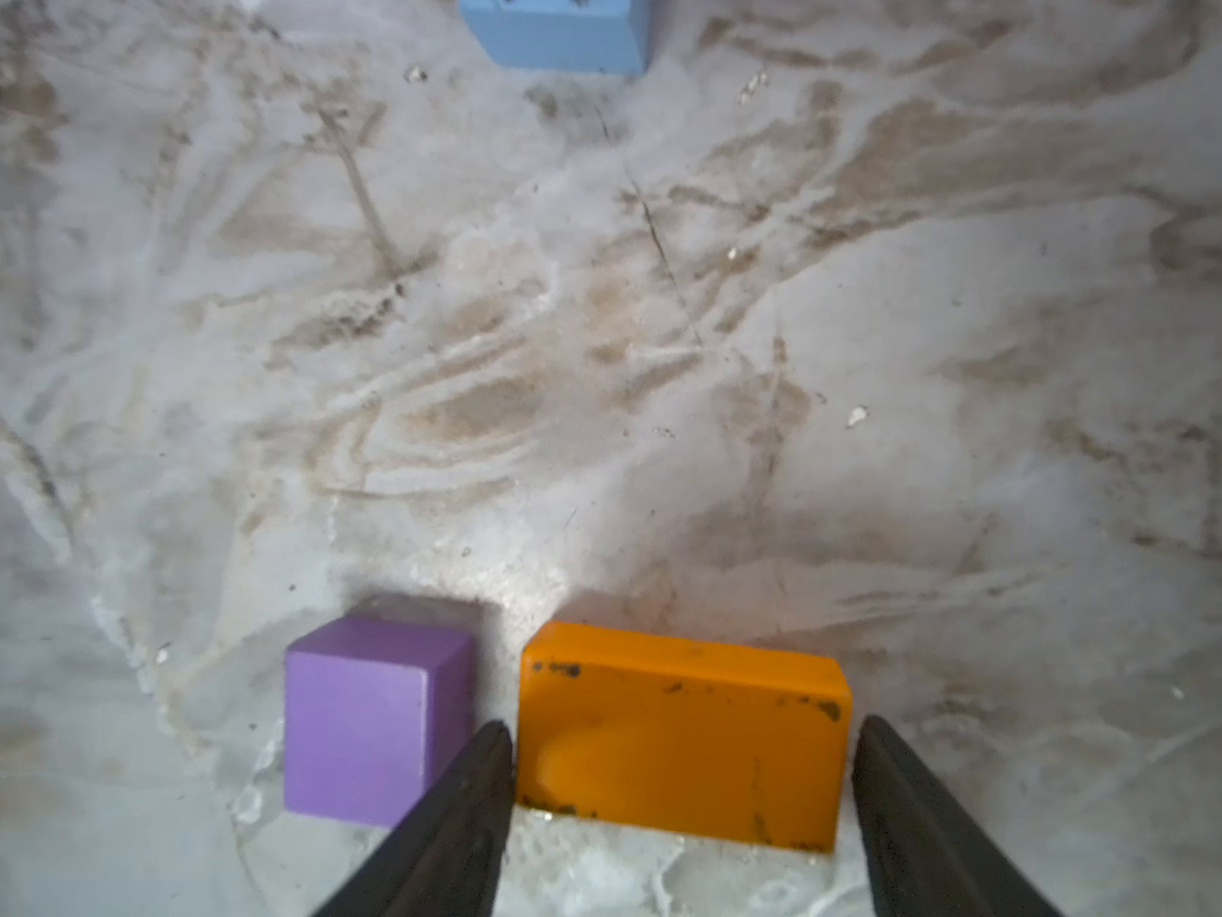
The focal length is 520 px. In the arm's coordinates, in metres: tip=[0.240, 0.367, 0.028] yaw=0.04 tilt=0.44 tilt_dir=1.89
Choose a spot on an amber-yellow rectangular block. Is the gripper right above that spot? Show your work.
Amber-yellow rectangular block: at (679, 681)
Going straight down, the gripper lands at: (680, 748)
Error right in the image ≈ 0.001 m
Error up in the image ≈ 0.014 m
Image right, in the arm's axes = (cos(yaw), sin(yaw)) = (cos(0.04), sin(0.04)) = (0.999, 0.040)
Image up, in the arm's axes = (-sin(yaw), cos(yaw)) = (-0.040, 0.999)
Move = error right × image right + error up × image up = 0.001 × (0.999, 0.040) + 0.014 × (-0.040, 0.999) = (0.000, 0.014) m
Target = tip + move = (0.240, 0.367) + (0.000, 0.014) = (0.240, 0.381) m
Length of the move = √(0.000² + 0.014²) = 0.014 m
Lined up (within 0.02 m)? 0.014 < 0.02, so yes
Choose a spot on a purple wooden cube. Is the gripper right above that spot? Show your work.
Purple wooden cube: at (367, 714)
Going straight down, the gripper lands at: (680, 748)
Error right in the image ≈ -0.056 m
Error up in the image ≈ 0.006 m
Image right, in the arm's axes = (cos(yaw), sin(yaw)) = (cos(0.04), sin(0.04)) = (0.999, 0.040)
Image up, in the arm's axes = (-sin(yaw), cos(yaw)) = (-0.040, 0.999)
Move = error right × image right + error up × image up = -0.056 × (0.999, 0.040) + 0.006 × (-0.040, 0.999) = (-0.056, 0.004) m
Target = tip + move = (0.240, 0.367) + (-0.056, 0.004) = (0.184, 0.371) m
Length of the move = √((-0.056)² + 0.004²) = 0.056 m
Lined up (within 0.02 m)? 0.056 ≥ 0.02, so no
